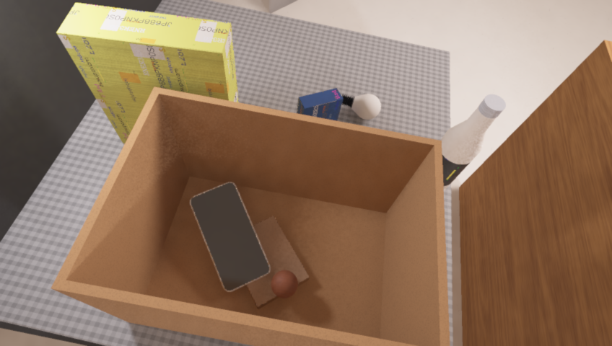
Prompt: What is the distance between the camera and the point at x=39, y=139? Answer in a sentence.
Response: The depth is 59.8 cm.

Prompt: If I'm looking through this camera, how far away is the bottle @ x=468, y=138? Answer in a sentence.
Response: I'd say 54.4 cm.

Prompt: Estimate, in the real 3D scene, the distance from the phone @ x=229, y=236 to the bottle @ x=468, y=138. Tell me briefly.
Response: Close to 39.2 cm.

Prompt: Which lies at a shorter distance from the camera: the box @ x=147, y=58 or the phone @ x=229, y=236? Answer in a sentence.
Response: The box is nearer the lens.

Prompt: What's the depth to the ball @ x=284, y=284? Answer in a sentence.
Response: I'd estimate 51.2 cm.

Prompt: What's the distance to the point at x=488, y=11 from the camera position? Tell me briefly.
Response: Roughly 202.0 cm.

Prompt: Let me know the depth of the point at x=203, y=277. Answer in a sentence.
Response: I'd say 56.5 cm.

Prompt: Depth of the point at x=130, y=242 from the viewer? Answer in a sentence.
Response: It's 46.5 cm away.

